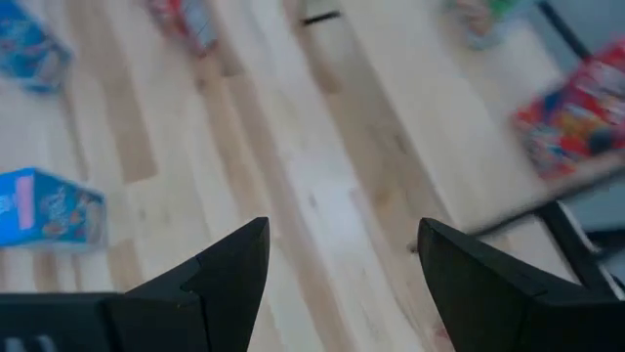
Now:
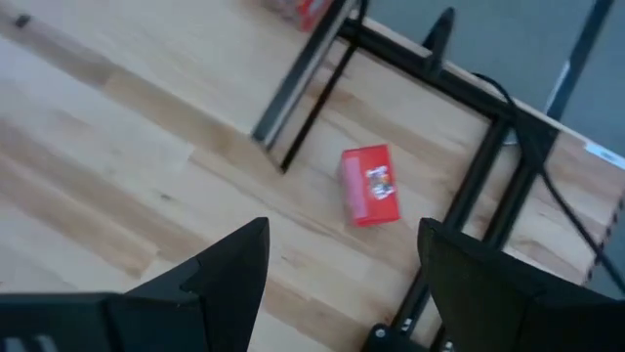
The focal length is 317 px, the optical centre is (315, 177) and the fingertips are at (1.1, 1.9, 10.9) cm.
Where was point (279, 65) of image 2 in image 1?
[511, 192]
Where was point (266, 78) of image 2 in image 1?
[494, 193]
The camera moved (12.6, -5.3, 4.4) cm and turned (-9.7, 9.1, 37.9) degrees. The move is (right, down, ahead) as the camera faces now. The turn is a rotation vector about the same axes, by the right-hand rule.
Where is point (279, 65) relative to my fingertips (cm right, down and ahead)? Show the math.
Same point in image 1: (511, 192)
Lens distortion: small
Without the rotation = (511, 192) rotated by (9.7, -9.1, -37.9) degrees = (409, 39)
Parallax in x = 409 - 279 = 130 px
Pixels from centre = 409 - 315 = 94 px
Depth = (focal length * move right - pixels from centre * move ahead) / parallax = (317 * 12.6 - 94 * 4.4) / 130 = (3994.2 - 413.6) / 130 = 3580.6 / 130 = 27.5 cm
Right of the camera: about -3.2 cm
Down from the camera: about -9.9 cm
From the fingertips = (right, down, depth) - fingertips = (-3.2, -9.9, 27.5) - (1.1, 1.9, 10.9) = (-4.3, -11.8, 16.6) cm
Between the fingers? no
